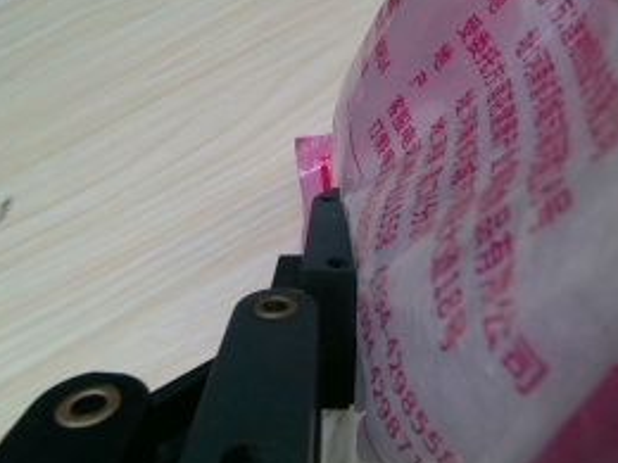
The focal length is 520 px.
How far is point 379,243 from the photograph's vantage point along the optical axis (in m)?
0.09

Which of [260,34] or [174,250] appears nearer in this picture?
[174,250]

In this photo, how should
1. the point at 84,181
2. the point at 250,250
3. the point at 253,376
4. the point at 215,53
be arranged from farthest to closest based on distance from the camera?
the point at 215,53
the point at 84,181
the point at 250,250
the point at 253,376

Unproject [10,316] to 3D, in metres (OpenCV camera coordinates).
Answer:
(-0.124, 0.036, 0.228)

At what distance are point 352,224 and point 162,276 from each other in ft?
0.45

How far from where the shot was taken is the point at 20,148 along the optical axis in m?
0.29

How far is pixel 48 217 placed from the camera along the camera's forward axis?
255mm

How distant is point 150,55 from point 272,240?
0.16 metres

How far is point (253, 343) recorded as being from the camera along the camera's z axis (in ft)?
0.23

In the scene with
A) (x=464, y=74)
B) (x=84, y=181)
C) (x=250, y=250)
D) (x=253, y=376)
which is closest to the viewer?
(x=253, y=376)

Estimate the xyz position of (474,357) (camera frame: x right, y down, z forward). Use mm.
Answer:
(20, 15, 60)

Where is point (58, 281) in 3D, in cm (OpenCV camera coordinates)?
(-10.7, 2.1, 23.2)

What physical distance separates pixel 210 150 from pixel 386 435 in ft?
0.66

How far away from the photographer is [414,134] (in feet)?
0.31

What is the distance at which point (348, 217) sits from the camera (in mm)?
110

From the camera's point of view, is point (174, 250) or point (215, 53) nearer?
point (174, 250)

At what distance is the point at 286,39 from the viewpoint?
0.29 meters

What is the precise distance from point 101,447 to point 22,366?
0.18 meters

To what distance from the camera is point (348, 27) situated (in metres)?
0.28

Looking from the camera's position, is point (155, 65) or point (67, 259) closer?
point (67, 259)

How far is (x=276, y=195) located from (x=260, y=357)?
0.16 metres

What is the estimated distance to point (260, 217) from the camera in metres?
0.22
